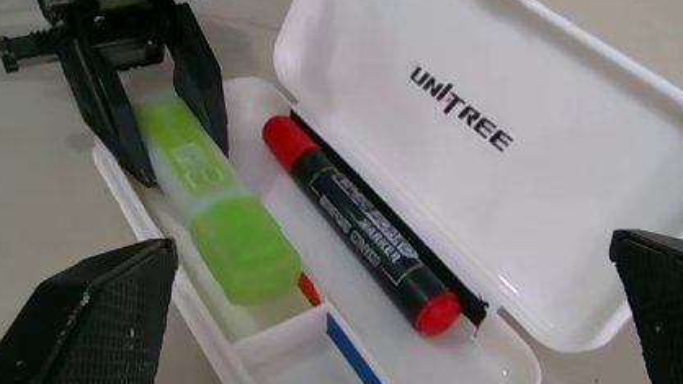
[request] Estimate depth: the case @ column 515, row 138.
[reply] 0.21 m
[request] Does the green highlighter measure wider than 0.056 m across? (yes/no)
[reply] No
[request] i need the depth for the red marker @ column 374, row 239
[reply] 0.23 m
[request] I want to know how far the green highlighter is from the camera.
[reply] 0.22 m
